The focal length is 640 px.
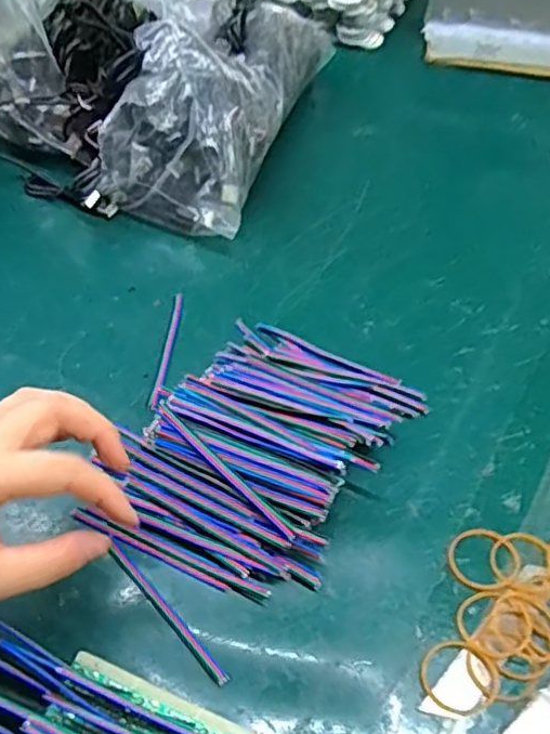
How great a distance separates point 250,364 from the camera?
397mm

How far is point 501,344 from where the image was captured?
16.67 inches

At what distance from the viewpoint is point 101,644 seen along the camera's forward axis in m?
0.296

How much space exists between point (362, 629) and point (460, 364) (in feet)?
0.602

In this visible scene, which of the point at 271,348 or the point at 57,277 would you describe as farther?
the point at 57,277

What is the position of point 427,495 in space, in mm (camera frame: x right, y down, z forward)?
(81, 71, 353)

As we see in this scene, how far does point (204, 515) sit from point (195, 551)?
19 mm

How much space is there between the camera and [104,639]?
29.7 cm

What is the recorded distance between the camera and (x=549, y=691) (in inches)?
11.12

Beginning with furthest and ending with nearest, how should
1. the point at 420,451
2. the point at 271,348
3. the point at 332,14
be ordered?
the point at 332,14
the point at 271,348
the point at 420,451

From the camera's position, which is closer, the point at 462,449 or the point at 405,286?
the point at 462,449

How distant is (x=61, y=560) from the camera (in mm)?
255

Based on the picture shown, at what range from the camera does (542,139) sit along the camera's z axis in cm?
56.0

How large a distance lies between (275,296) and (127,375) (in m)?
0.119

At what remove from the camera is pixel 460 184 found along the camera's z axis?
53.3 cm

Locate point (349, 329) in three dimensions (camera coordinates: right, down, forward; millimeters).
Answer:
(47, -22, 436)

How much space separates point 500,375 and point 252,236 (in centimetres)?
20.4

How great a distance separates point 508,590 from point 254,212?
327 millimetres

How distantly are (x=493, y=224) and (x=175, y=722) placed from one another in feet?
1.321

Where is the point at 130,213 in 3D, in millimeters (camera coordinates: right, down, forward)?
(-113, -115, 505)

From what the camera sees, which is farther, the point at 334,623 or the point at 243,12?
the point at 243,12

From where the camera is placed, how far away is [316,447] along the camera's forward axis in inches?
13.32

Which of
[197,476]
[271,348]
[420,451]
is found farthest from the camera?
[271,348]
